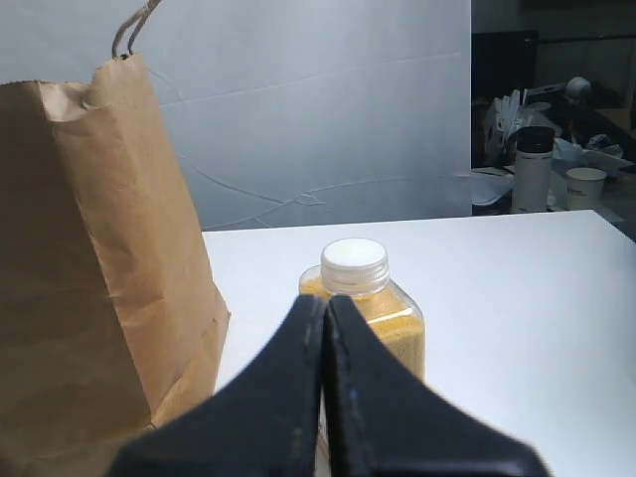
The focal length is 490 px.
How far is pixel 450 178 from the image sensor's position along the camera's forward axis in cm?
96.8

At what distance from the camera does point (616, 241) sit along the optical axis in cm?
61.8

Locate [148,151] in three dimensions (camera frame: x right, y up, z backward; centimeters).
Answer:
(-10.1, 4.0, -29.5)

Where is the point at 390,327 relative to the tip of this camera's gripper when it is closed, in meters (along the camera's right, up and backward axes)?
(0.039, -0.027, -0.155)

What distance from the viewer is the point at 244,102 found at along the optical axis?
913 mm

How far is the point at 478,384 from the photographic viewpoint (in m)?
0.41

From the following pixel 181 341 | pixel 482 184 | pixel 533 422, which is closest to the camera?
pixel 181 341

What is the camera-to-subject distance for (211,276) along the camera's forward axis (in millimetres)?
420

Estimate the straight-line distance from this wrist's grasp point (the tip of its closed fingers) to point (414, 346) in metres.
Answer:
0.18

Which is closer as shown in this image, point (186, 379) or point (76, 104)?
point (76, 104)

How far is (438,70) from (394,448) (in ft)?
2.96

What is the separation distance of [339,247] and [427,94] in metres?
0.68

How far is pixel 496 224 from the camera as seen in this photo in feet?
2.26

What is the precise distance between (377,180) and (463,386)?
60.6 centimetres

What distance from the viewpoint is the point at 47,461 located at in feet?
0.95

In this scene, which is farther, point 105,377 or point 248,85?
point 248,85

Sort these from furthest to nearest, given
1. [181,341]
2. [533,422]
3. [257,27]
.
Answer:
[257,27] > [533,422] > [181,341]

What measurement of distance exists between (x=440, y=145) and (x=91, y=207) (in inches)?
30.96

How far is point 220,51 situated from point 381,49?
287 millimetres

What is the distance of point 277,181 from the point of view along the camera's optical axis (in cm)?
97.1

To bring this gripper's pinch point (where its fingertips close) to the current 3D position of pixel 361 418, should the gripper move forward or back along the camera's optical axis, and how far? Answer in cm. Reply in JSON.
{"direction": "back", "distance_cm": 5.6}

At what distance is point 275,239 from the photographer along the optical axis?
0.68m

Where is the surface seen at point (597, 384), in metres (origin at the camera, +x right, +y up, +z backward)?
(0.225, -0.133, -0.396)

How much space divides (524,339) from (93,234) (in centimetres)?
37.9

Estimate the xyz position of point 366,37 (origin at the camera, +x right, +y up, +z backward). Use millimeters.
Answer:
(85, 318, -862)

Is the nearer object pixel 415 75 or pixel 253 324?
pixel 253 324

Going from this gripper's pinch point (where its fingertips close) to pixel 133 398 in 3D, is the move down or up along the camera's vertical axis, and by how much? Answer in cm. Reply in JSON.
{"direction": "down", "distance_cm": 7.1}
